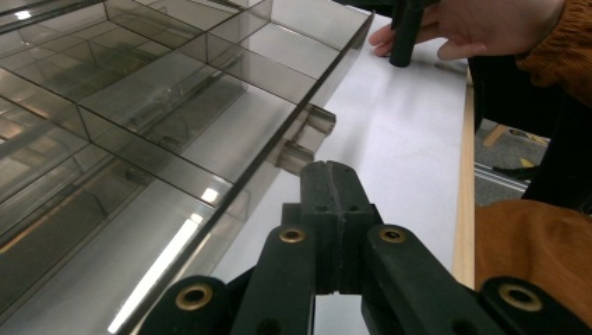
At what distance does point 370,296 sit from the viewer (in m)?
0.075

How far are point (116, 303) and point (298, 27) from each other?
13.40 inches

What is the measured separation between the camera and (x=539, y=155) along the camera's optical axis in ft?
4.713

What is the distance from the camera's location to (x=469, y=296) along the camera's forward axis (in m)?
0.053

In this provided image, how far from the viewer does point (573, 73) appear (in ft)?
0.895

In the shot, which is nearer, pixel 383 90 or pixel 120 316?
pixel 120 316

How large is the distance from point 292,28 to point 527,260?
34.2 cm

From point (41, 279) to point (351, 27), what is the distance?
39.4 cm

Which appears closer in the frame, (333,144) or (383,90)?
(333,144)

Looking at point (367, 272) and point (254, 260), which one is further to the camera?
point (254, 260)

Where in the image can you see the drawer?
(173, 133)

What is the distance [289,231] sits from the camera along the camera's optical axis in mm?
74

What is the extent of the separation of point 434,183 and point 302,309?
20.0 cm

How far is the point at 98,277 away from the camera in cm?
14.5

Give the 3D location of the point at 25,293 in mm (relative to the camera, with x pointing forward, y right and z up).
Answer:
(133, -120, -56)

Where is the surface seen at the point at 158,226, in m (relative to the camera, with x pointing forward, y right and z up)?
(0.167, -0.076, -0.033)

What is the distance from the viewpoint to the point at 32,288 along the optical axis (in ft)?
0.445

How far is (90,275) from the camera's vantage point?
14.4 cm
